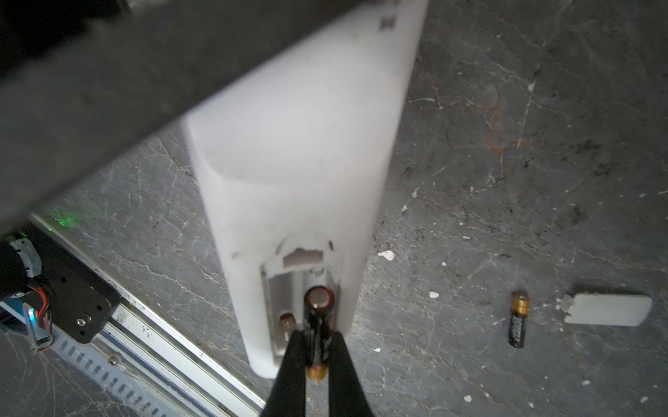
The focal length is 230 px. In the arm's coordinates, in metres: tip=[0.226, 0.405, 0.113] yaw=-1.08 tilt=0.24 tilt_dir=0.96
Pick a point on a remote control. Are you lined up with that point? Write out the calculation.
Remote control: at (296, 162)
Going straight down, the gripper lands at: (330, 240)
Error right in the image ≈ -0.003 m
Error up in the image ≈ 0.069 m
Image right, in the arm's axes = (cos(yaw), sin(yaw)) = (cos(-1.08), sin(-1.08)) = (0.471, -0.882)
Image up, in the arm's axes = (-sin(yaw), cos(yaw)) = (0.882, 0.471)
Move = error right × image right + error up × image up = -0.003 × (0.471, -0.882) + 0.069 × (0.882, 0.471) = (0.059, 0.035) m
Goal = tip + move = (0.226, 0.405) + (0.059, 0.035) = (0.285, 0.440) m
Distance to move = √(0.059² + 0.035²) = 0.069 m
Lined up (within 0.02 m)? 0.069 ≥ 0.02, so no
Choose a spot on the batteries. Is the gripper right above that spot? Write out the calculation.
Batteries: at (317, 325)
Going straight down, the gripper lands at: (330, 240)
Error right in the image ≈ 0.001 m
Error up in the image ≈ 0.017 m (as if seen from straight overhead; perspective puts the point's pixel below the landing spot)
Image right, in the arm's axes = (cos(yaw), sin(yaw)) = (cos(-1.08), sin(-1.08)) = (0.471, -0.882)
Image up, in the arm's axes = (-sin(yaw), cos(yaw)) = (0.882, 0.471)
Move = error right × image right + error up × image up = 0.001 × (0.471, -0.882) + 0.017 × (0.882, 0.471) = (0.015, 0.007) m
Goal = tip + move = (0.226, 0.405) + (0.015, 0.007) = (0.241, 0.412) m
Distance to move = √(0.015² + 0.007²) = 0.017 m
Lined up (within 0.02 m)? 0.017 < 0.02, so yes
